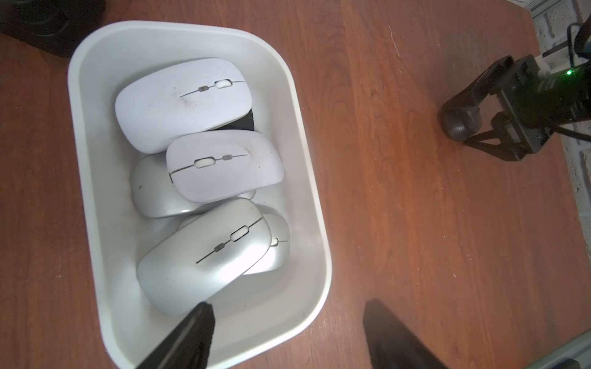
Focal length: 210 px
Query: Does the silver-white mouse @ 214,249 measure wider than 1 inch across?
Result: yes
Query: Along its longest axis, how long is the white mouse @ 191,96? Answer in inches. Number only.
Result: 4.3
Query: Please tell me whether the white storage box or the silver-white mouse @ 214,249 is farther from the camera.
Result: white storage box
